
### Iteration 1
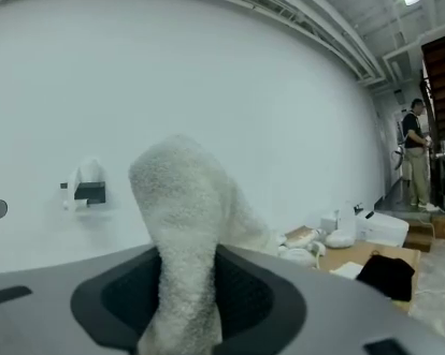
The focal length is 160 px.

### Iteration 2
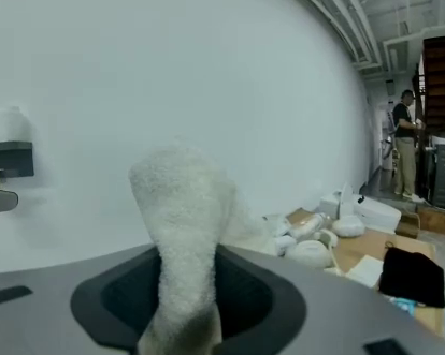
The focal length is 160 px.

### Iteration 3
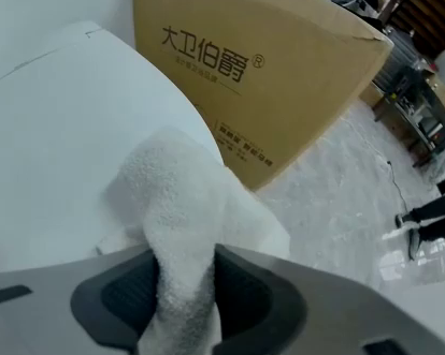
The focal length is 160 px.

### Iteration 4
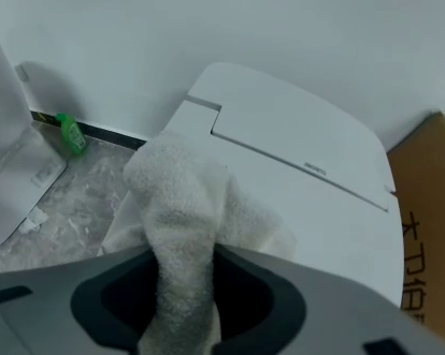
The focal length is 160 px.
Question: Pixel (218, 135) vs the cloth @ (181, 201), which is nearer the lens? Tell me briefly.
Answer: The cloth @ (181, 201) is closer.

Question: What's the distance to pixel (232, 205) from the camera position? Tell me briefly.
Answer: 12.3 cm or so.

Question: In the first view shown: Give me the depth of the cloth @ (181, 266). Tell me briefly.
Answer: About 8.9 cm from the camera.

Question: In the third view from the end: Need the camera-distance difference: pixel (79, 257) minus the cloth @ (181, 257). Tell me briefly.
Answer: Estimated 27.3 cm.

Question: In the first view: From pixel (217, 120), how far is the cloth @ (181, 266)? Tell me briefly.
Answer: About 86.4 cm, straight-line.

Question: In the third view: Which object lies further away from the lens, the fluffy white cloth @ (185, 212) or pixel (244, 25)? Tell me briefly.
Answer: That's pixel (244, 25).

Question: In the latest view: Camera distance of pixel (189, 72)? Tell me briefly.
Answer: 36.6 cm.

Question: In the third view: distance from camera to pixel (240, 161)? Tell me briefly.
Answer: Close to 63.9 cm.

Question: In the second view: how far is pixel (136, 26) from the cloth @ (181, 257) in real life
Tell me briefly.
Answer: Looks like 66.7 cm.

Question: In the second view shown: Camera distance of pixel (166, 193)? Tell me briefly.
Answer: It's about 10.1 cm away.

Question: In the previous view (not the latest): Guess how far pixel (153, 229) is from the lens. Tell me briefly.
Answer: Close to 9.5 cm.

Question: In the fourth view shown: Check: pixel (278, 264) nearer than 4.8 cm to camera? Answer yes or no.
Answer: no

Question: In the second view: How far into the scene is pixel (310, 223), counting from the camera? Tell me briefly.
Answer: 80.8 cm, roughly.

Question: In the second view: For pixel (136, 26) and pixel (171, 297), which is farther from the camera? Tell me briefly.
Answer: Pixel (136, 26), I'd say.

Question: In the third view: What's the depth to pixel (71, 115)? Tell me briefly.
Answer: Pixel (71, 115) sits about 13.3 cm away.

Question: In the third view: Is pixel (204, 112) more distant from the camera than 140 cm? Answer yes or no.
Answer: no

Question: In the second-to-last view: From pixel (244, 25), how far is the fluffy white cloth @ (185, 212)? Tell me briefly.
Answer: Best guess: 43.1 cm.

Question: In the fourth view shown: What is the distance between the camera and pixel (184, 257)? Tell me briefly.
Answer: Its depth is about 9.2 cm.

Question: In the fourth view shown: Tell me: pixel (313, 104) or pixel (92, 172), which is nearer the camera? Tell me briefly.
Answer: Pixel (313, 104) is nearer.

